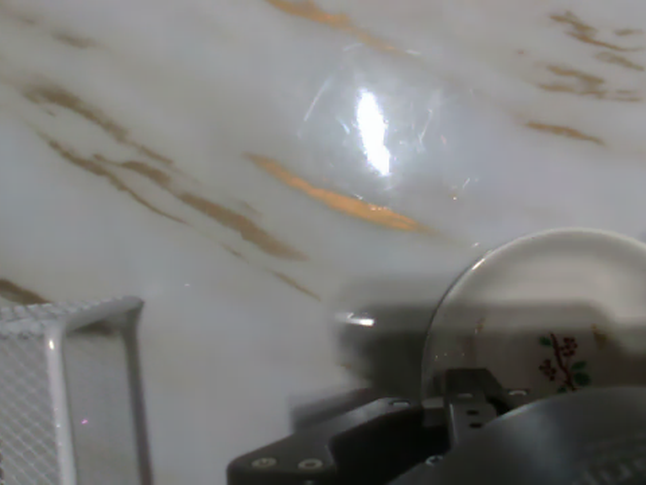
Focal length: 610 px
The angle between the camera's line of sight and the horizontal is 85 degrees.
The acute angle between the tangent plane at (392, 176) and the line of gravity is 90 degrees.
